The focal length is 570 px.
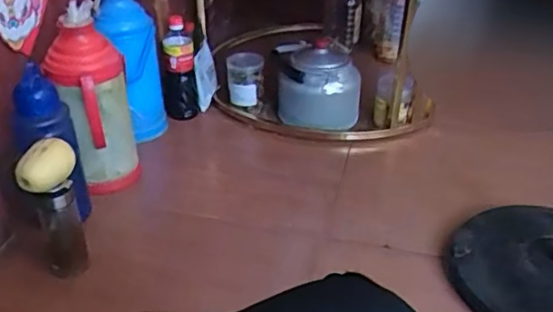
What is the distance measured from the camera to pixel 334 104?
142.1 centimetres

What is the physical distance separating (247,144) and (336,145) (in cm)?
22.6

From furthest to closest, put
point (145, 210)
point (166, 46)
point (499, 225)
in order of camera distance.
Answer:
point (166, 46) > point (145, 210) > point (499, 225)

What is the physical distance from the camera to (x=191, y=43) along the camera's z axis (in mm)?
1387

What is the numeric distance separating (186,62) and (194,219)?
423 mm

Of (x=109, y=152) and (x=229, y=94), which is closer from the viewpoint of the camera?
(x=109, y=152)

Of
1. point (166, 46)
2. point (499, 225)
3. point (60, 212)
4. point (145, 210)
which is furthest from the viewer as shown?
point (166, 46)

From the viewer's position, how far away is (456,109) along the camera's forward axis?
141.3 centimetres

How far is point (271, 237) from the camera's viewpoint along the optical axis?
3.744 ft

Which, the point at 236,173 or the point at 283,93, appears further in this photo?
the point at 283,93

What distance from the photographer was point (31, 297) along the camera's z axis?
100.6 centimetres

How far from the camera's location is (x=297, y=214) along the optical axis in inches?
47.15

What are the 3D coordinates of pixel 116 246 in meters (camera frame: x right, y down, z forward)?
(-0.313, 0.177, 1.110)

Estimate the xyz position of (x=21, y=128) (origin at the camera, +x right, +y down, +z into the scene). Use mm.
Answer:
(-450, -49, 998)

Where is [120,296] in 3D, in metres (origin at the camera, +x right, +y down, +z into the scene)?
(-0.279, 0.250, 1.010)

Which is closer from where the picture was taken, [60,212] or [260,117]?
[60,212]

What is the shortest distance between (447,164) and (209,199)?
55.8 centimetres

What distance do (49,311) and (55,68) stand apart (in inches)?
17.51

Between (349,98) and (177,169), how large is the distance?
0.460 m

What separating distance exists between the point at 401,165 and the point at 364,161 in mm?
87

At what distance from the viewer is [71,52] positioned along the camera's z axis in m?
1.072

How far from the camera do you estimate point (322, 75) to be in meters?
1.371

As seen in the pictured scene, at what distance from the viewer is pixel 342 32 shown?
2030 mm
